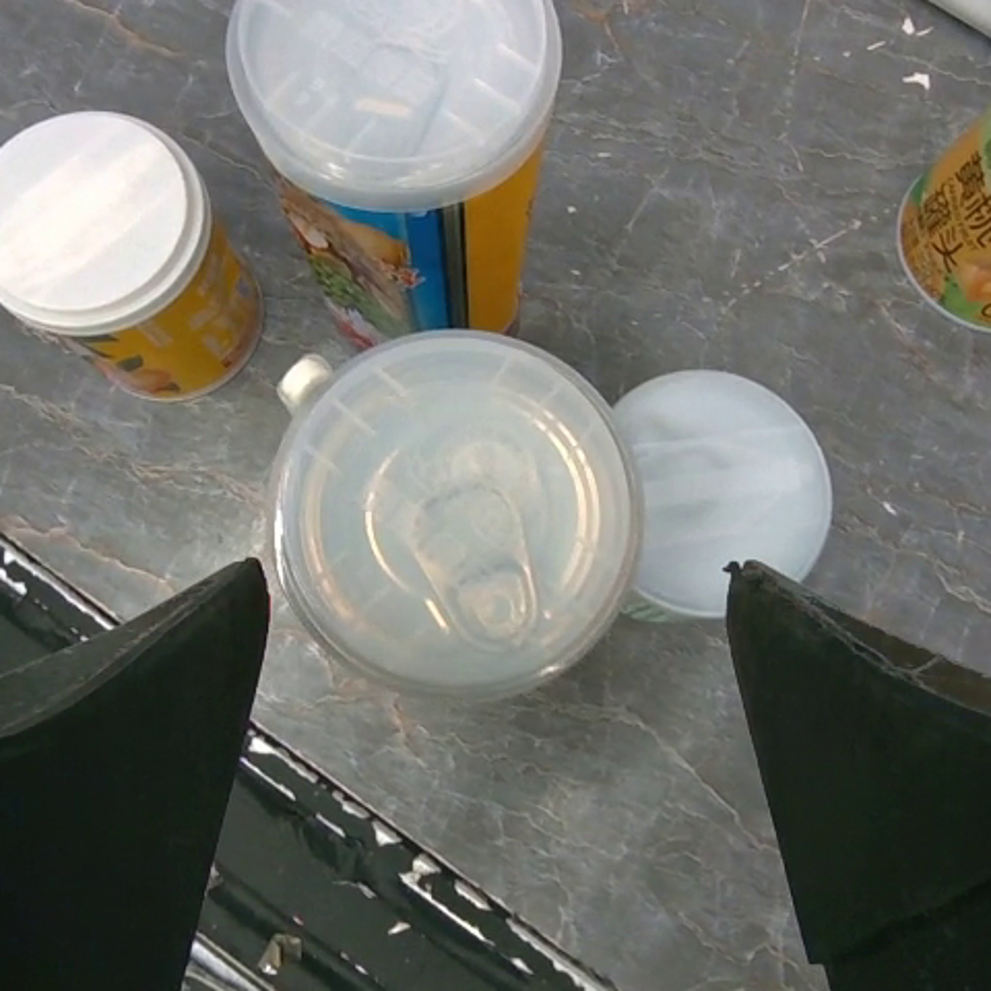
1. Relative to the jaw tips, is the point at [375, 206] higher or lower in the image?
The point at [375, 206] is higher in the image.
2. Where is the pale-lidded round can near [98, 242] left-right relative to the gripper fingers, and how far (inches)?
About 4.3 inches left.
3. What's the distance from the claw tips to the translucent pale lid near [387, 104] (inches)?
About 3.8 inches straight-line.
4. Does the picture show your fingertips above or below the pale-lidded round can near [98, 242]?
The fingertips appear below the pale-lidded round can near [98, 242] in the picture.
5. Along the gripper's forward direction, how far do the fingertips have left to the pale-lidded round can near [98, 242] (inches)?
About 4.4 inches.
